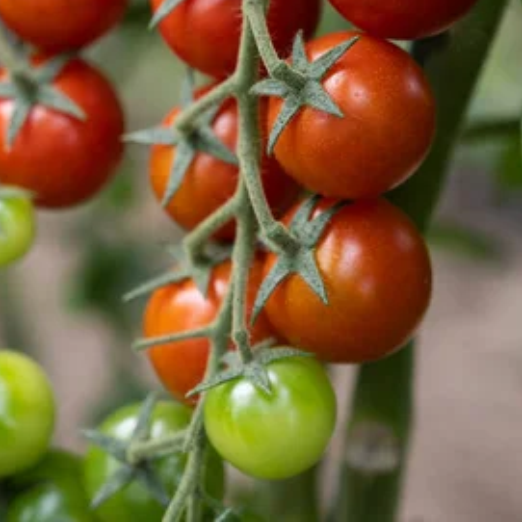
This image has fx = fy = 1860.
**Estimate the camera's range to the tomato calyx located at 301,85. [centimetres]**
roughly 31.2 cm

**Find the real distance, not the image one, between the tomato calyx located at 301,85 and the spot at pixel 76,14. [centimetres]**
roughly 7.6 cm

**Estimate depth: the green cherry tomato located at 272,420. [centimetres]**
roughly 30.6 cm

